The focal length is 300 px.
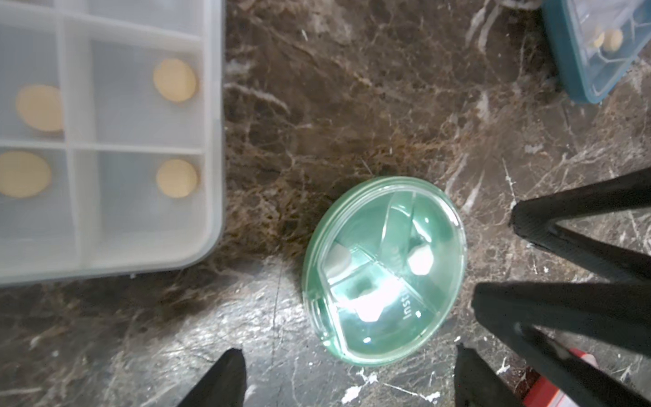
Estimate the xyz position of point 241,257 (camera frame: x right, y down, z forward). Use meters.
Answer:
(-0.031, 0.019, 0.119)

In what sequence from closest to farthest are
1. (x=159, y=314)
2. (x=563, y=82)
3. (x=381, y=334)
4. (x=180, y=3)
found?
(x=180, y=3) < (x=159, y=314) < (x=381, y=334) < (x=563, y=82)

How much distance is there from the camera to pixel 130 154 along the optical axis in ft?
0.32

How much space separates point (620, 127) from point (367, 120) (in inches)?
7.84

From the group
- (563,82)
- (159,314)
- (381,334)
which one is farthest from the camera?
(563,82)

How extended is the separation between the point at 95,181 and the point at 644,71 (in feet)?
1.03

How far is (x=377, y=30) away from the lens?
120mm

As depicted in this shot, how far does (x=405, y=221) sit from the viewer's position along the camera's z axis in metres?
0.13

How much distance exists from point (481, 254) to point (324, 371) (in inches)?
4.01

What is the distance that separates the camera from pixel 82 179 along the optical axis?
8.2 cm

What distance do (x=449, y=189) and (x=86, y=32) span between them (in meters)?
0.14

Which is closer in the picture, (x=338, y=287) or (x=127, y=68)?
(x=127, y=68)

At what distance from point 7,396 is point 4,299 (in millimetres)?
30

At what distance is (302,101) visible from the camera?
0.377ft

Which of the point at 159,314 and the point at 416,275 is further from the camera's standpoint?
the point at 416,275

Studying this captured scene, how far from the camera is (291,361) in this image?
135 millimetres

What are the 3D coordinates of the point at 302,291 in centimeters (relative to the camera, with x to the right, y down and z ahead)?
(-0.9, 3.4, 13.0)

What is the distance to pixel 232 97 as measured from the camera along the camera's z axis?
0.11 m

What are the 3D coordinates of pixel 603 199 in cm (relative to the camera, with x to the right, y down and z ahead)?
(10.3, -0.1, 10.5)

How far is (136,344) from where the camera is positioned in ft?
0.37

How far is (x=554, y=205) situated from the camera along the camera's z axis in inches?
4.64

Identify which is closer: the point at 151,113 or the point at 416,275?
the point at 151,113

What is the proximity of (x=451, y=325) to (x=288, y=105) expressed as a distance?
140 mm
